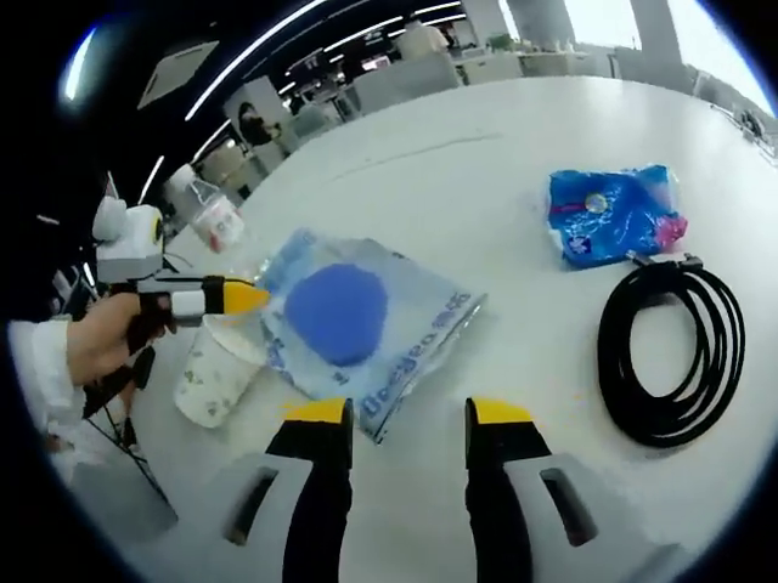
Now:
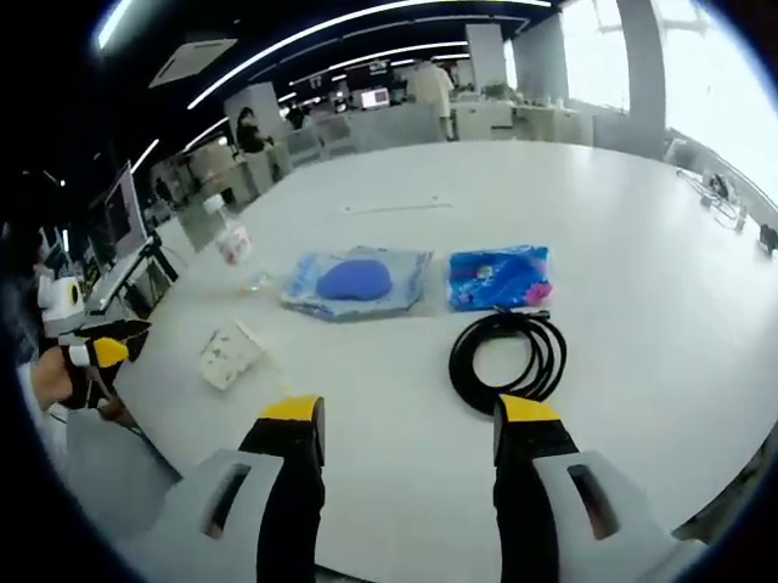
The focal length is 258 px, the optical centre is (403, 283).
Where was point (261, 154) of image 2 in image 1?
[270, 144]
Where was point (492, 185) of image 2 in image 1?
[543, 111]
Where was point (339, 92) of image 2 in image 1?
[340, 73]
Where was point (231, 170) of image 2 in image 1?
[243, 167]
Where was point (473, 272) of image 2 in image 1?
[580, 205]
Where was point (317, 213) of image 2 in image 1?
[332, 173]
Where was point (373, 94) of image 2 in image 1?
[374, 63]
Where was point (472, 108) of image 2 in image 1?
[480, 62]
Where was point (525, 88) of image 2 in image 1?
[529, 38]
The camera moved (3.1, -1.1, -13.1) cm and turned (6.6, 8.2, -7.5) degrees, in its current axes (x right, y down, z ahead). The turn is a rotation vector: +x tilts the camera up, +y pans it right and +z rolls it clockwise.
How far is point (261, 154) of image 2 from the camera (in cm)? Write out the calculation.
Same point in image 1: (270, 144)
Lens distortion: too large to triangulate
Depth ≈ 288.2 cm
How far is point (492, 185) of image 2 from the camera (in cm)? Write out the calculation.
Same point in image 1: (543, 111)
Lens distortion: too large to triangulate
Depth ≈ 53.7 cm
